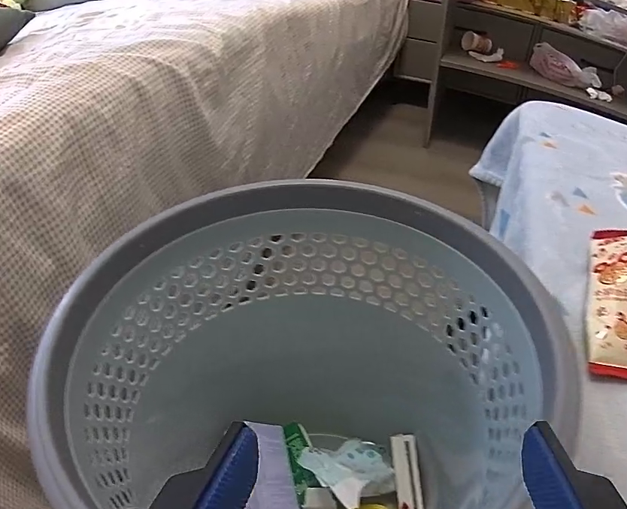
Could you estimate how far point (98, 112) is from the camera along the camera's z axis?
0.420 m

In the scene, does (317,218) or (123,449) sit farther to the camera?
(317,218)

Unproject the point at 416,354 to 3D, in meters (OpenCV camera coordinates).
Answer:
(0.074, 0.072, 0.323)

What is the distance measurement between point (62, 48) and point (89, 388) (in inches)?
21.61

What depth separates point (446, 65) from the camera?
4.063 ft

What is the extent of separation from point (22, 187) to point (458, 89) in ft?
5.003

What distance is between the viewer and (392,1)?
1280 mm

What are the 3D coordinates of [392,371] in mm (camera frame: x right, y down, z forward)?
(60, 90, 346)

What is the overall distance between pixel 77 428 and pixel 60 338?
0.045 m

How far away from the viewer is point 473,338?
271 mm

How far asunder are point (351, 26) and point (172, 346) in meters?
0.951

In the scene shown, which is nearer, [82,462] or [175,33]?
[82,462]

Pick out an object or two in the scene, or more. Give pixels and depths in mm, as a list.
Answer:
- cluttered grey shelf [537, 31]: 1332 mm
- grey perforated basket [297, 203]: 309 mm
- checked cover [49, 150]: 371 mm

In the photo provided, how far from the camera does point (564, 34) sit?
1305 millimetres

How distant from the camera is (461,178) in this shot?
4.161 feet

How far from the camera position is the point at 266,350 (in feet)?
1.169

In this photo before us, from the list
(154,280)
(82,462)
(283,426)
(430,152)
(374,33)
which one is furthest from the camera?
(430,152)

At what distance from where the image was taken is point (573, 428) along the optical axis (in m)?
0.156
